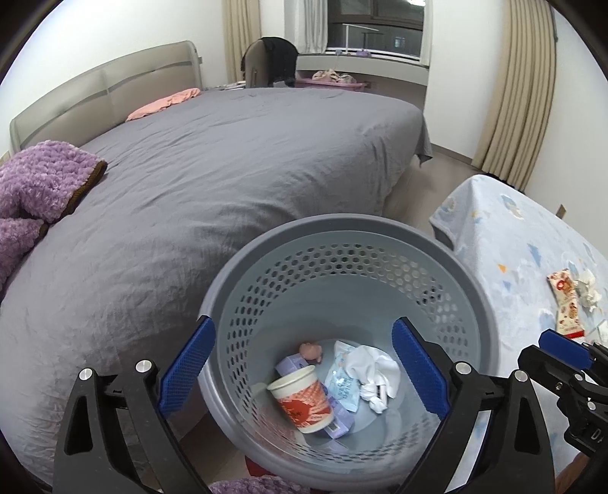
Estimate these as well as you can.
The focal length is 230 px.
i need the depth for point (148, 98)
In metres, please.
1.284 metres
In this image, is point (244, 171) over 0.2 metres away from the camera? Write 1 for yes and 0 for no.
1
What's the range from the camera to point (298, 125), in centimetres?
49.3 centimetres
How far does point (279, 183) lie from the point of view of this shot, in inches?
12.8 inches
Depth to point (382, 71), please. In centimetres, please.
158.3 centimetres
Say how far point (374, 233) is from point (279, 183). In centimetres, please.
15.4 centimetres
